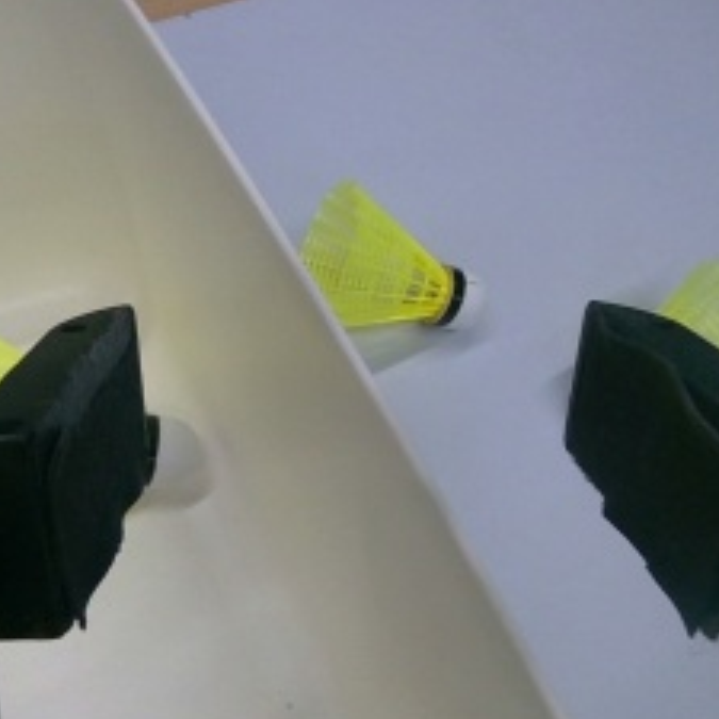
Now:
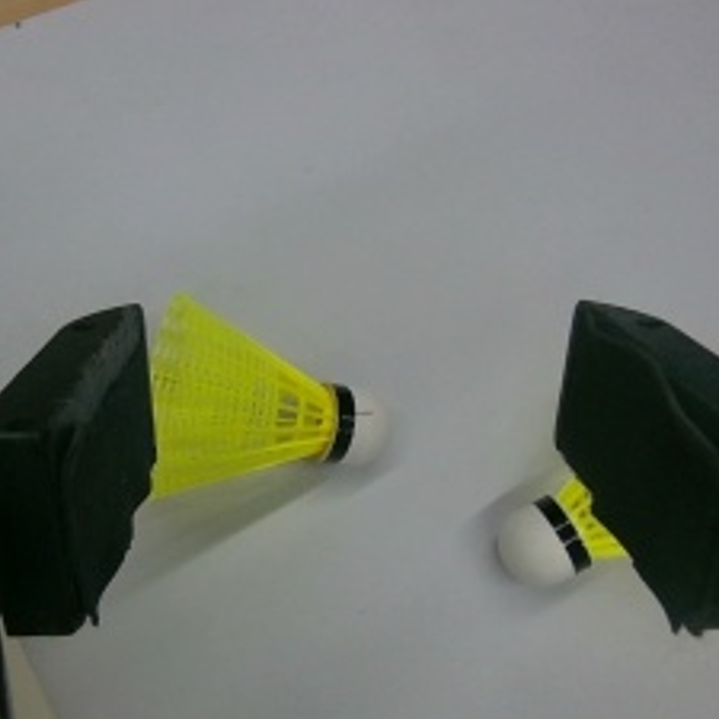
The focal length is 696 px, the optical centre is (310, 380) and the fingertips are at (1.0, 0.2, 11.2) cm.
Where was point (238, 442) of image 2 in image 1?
[376, 307]
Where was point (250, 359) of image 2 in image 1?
[396, 242]
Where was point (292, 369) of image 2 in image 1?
[424, 252]
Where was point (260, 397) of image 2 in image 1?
[399, 273]
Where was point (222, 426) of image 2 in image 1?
[368, 294]
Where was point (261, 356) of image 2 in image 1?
[404, 240]
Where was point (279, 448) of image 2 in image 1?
[410, 308]
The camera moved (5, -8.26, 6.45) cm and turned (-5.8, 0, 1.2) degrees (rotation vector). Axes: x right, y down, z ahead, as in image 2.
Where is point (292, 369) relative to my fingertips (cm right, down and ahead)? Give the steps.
In image 1: (424, 252)
Lens distortion: small
Without the rotation = (424, 252) rotated by (5.8, 0, -1.2) degrees = (423, 175)
Shift in y = 175 - 369 = -194 px
Pixels from centre = 175 - 380 = -205 px
Depth = (focal length * move down - pixels from centre * move ahead) / shift = (696 * (-8.26) - (-205) * 6.45) / (-194) = (-5748.96 - (-1322.25)) / (-194) = -4426.71 / (-194) = 22.8 cm
Right of the camera = (x - centre x) * depth / focal length = (292 - 310) * 22.8 / 696 = -0.6 cm
Down from the camera = (y - centre y) * depth / focal length = (369 - 380) * 22.8 / 696 = -0.4 cm
Offset = (right, down, depth) - fingertips = (-0.6, -0.4, 22.8) - (1.0, 0.2, 11.2) = (-1.6, -0.6, 11.6) cm
Would the fingertips close on that exact spot? no
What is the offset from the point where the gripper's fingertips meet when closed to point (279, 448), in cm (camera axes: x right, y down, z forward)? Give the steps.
In image 1: (410, 308)
Lens distortion: small
Without the rotation = (410, 308) rotated by (5.8, 0, -1.2) degrees = (409, 234)
Shift in y = 234 - 448 = -214 px
Pixels from centre = 234 - 380 = -146 px
Depth = (focal length * move down - pixels from centre * move ahead) / shift = (696 * (-8.26) - (-146) * 6.45) / (-214) = (-5748.96 - (-941.7)) / (-214) = -4807.26 / (-214) = 22.5 cm
Right of the camera = (x - centre x) * depth / focal length = (279 - 310) * 22.5 / 696 = -1.0 cm
Down from the camera = (y - centre y) * depth / focal length = (448 - 380) * 22.5 / 696 = 2.2 cm
Offset = (right, down, depth) - fingertips = (-1.0, 2.2, 22.5) - (1.0, 0.2, 11.2) = (-2.0, 2.0, 11.3) cm
Would the fingertips close on that exact spot? no
